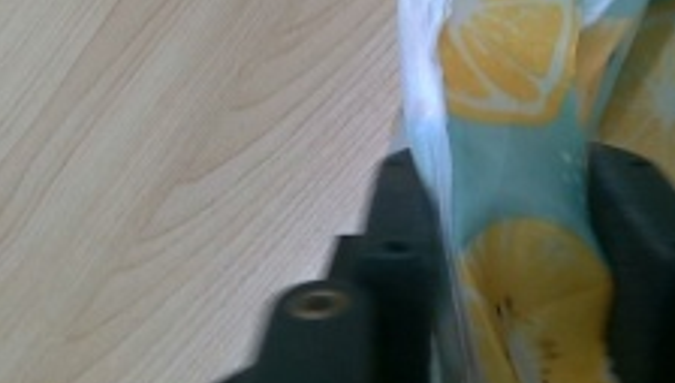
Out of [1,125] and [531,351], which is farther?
[1,125]

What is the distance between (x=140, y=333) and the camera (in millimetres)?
224

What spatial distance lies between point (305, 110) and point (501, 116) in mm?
127

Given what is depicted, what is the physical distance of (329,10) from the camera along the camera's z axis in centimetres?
21.2

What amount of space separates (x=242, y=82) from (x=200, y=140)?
0.076 feet

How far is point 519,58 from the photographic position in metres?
0.093

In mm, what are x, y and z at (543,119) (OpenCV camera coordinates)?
(30, -11, 93)

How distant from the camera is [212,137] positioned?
0.725 feet

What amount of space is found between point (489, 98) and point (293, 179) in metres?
0.126

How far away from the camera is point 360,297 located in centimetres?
7.4

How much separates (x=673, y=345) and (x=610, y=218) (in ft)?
0.066

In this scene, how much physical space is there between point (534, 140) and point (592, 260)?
1.9cm

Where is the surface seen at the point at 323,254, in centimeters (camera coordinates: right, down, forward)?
(-0.3, 2.0, 20.8)

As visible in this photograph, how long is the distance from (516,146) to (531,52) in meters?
0.015

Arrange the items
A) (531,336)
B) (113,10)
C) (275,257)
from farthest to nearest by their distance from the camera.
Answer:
1. (113,10)
2. (275,257)
3. (531,336)

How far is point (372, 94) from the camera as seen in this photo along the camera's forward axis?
0.207 metres

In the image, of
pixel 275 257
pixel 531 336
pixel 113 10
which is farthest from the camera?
pixel 113 10

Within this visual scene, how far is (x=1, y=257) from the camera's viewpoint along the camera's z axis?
9.44 inches

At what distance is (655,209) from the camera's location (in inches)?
3.15

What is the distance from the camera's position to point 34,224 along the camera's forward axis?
23.7 centimetres

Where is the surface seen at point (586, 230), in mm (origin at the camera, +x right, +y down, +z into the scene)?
(36, 6, 90)

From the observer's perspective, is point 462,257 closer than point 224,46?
Yes
